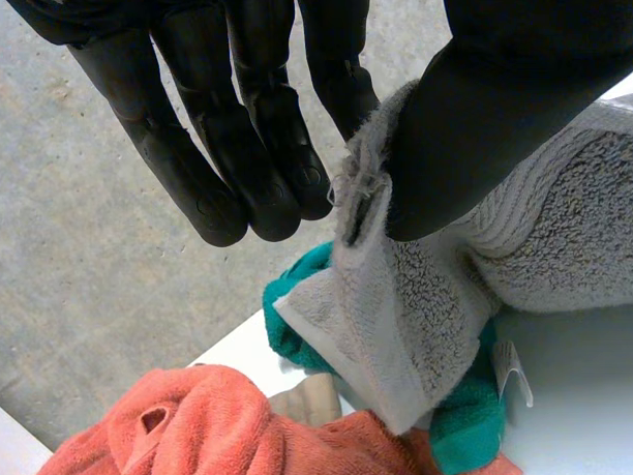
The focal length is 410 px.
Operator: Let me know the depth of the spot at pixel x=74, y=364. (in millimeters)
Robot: 574 millimeters
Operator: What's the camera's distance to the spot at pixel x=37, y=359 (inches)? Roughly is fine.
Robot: 22 inches
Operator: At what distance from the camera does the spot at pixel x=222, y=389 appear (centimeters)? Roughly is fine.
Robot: 29 centimeters
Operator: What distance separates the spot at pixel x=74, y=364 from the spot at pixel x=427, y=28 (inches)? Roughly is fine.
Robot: 30 inches
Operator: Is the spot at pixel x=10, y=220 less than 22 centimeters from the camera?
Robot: no
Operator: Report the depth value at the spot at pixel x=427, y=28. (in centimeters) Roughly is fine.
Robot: 70 centimeters
